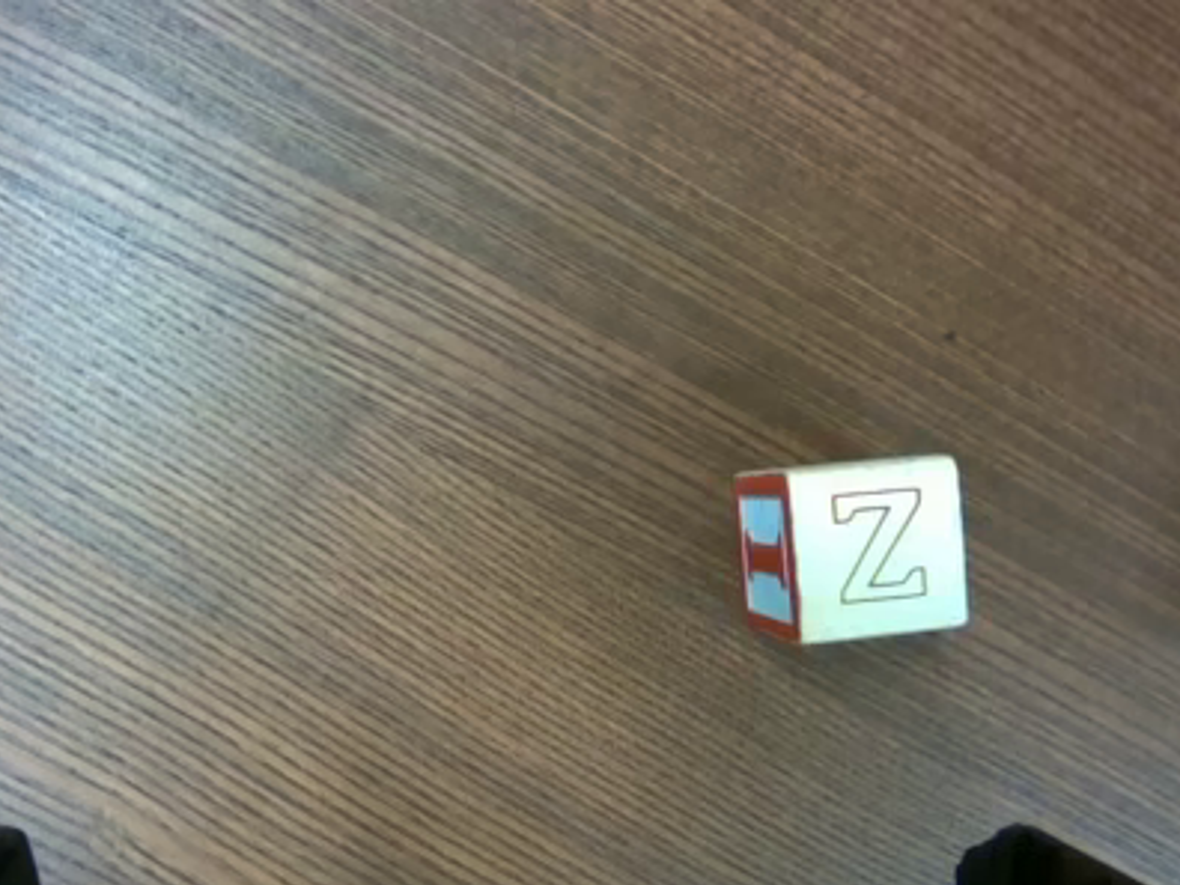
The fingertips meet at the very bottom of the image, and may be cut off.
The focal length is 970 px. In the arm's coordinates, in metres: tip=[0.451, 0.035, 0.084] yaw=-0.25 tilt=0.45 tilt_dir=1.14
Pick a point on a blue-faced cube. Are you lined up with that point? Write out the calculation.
Blue-faced cube: pixel (850, 522)
Going straight down, the gripper lands at: (472, 703)
Offset right in the image ≈ 0.062 m
Offset up in the image ≈ 0.036 m
Image right, in the arm's axes = (cos(yaw), sin(yaw)) = (cos(-0.25), sin(-0.25)) = (0.969, -0.247)
Image up, in the arm's axes = (-sin(yaw), cos(yaw)) = (0.247, 0.969)
Move = offset right × image right + offset up × image up = 0.062 × (0.969, -0.247) + 0.036 × (0.247, 0.969) = (0.069, 0.020) m
Target = tip + move = (0.451, 0.035) + (0.069, 0.020) = (0.520, 0.055) m
Length of the move = √(0.069² + 0.020²) = 0.072 m
Lined up (within 0.02 m)? 0.072 ≥ 0.02, so no
